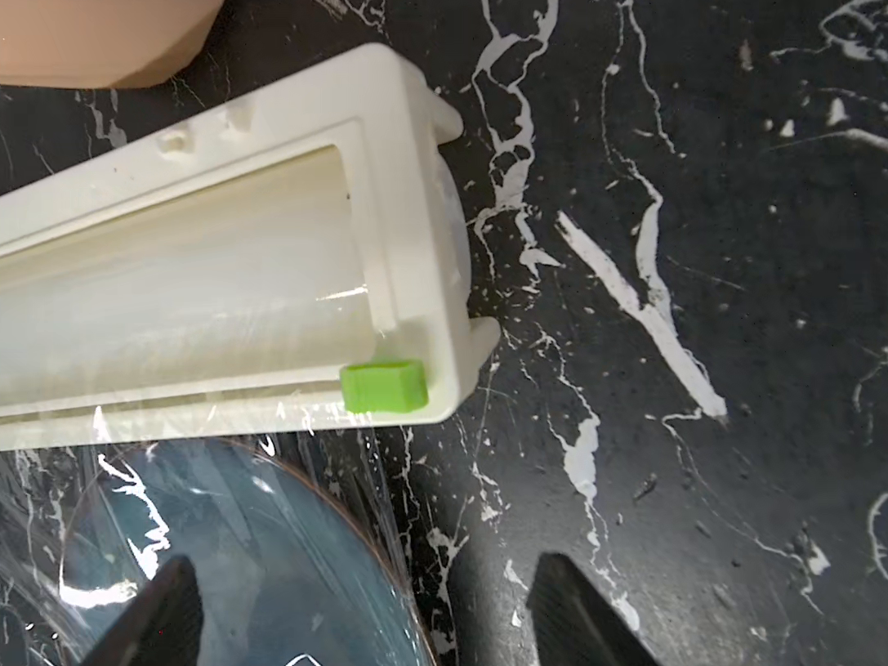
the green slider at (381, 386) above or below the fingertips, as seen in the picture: above
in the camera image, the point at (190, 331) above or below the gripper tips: above
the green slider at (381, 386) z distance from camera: 5 in
